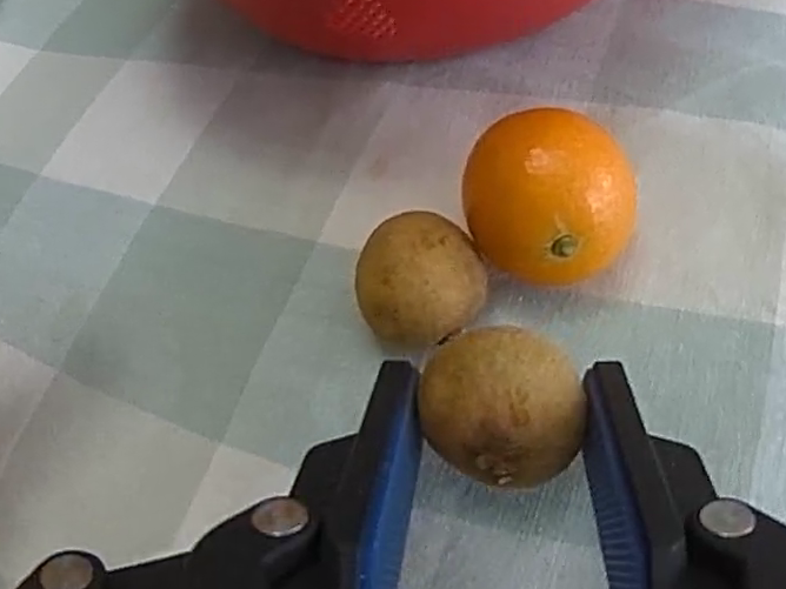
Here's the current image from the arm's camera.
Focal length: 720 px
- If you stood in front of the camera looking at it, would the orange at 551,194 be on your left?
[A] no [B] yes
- B
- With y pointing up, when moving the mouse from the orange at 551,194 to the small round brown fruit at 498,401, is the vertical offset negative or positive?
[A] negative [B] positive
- A
